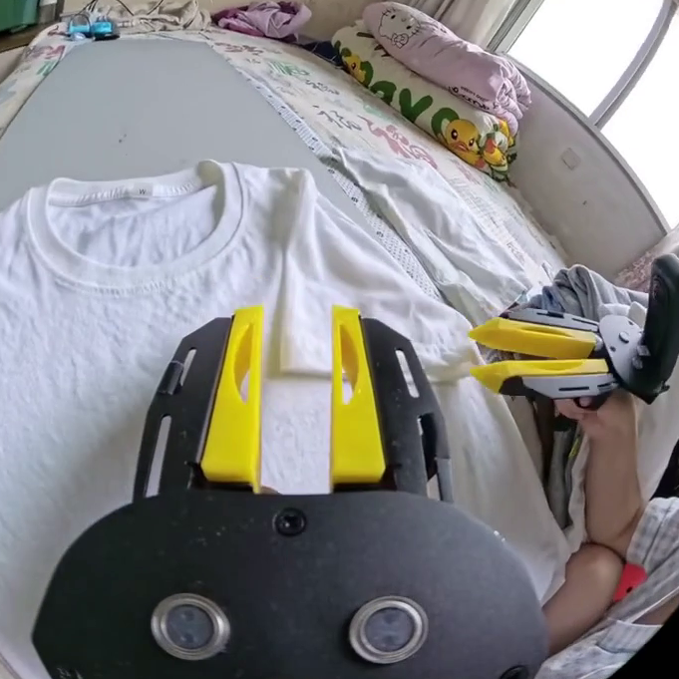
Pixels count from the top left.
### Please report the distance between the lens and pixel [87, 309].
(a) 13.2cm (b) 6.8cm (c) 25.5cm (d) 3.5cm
a

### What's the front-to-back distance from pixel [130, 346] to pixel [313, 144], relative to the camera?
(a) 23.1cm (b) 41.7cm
a

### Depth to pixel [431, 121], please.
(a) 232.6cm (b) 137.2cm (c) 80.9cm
c

